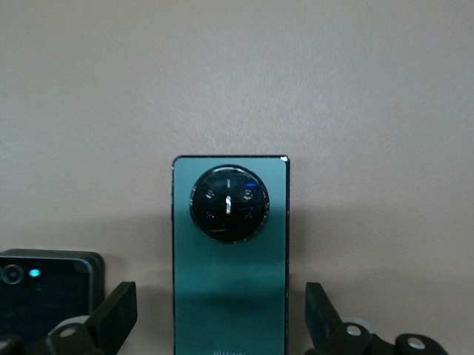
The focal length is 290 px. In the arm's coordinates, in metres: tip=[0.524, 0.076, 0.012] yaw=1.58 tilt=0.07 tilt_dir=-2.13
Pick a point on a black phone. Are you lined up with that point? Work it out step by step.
Black phone: at (43, 294)
Where the gripper would land: (222, 286)
Offset right in the picture ~ -0.111 m
Offset up in the picture ~ -0.007 m
Picture right, in the arm's axes = (cos(yaw), sin(yaw)) = (cos(1.58), sin(1.58)) = (-0.009, 1.000)
Picture up, in the arm's axes = (-sin(yaw), cos(yaw)) = (-1.000, -0.009)
Move = offset right * picture right + offset up * picture up = -0.111 * (-0.009, 1.000) + (-0.007) * (-1.000, -0.009) = (0.008, -0.111) m
Target = tip + move = (0.524, 0.076) + (0.008, -0.111) = (0.532, -0.035) m
Length of the move = sqrt(0.008**2 + (-0.111)**2) = 0.111 m
Lined up (within 0.02 m)? 0.111 >= 0.02, so no
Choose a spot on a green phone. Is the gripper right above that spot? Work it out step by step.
Green phone: at (229, 259)
Where the gripper would land: (222, 286)
Offset right in the picture ~ 0.004 m
Offset up in the picture ~ 0.016 m
Picture right, in the arm's axes = (cos(yaw), sin(yaw)) = (cos(1.58), sin(1.58)) = (-0.009, 1.000)
Picture up, in the arm's axes = (-sin(yaw), cos(yaw)) = (-1.000, -0.009)
Move = offset right * picture right + offset up * picture up = 0.004 * (-0.009, 1.000) + 0.016 * (-1.000, -0.009) = (-0.016, 0.004) m
Target = tip + move = (0.524, 0.076) + (-0.016, 0.004) = (0.508, 0.080) m
Length of the move = sqrt((-0.016)**2 + 0.004**2) = 0.016 m
Lined up (within 0.02 m)? 0.016 < 0.02, so yes
